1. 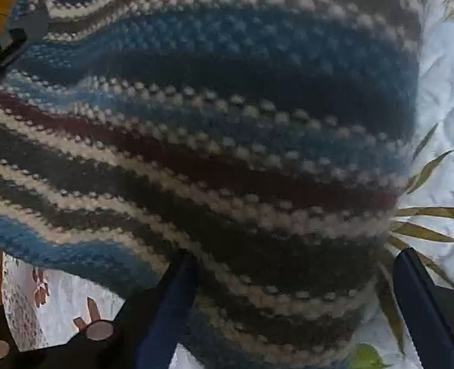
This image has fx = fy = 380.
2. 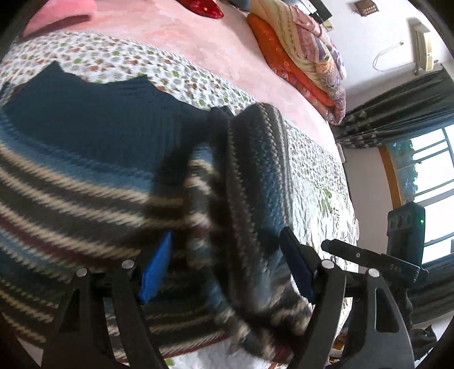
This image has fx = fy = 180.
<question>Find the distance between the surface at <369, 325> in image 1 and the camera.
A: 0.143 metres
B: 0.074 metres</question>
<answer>A</answer>
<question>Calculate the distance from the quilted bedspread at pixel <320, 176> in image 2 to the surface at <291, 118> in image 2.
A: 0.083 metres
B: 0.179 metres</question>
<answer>B</answer>
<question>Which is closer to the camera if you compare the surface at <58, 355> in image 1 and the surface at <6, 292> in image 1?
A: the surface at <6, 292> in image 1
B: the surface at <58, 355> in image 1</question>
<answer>B</answer>
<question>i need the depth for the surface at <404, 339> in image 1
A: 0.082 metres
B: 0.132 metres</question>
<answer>B</answer>
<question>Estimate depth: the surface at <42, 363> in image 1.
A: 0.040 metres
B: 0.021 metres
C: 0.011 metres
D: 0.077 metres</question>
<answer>D</answer>
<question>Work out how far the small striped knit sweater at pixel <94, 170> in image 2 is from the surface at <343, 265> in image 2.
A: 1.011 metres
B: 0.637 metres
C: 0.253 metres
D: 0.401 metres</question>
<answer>B</answer>
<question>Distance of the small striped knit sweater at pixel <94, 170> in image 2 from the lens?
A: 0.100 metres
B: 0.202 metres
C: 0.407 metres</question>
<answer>A</answer>
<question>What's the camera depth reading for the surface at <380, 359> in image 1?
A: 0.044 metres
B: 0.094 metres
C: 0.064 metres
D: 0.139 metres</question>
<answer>D</answer>
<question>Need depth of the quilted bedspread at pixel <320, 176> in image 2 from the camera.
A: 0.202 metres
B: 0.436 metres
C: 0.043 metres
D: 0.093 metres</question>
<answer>B</answer>
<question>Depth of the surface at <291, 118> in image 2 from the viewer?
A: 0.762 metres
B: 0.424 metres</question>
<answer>B</answer>
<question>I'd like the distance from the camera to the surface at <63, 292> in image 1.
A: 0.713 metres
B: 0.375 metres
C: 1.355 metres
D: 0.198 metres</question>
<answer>B</answer>
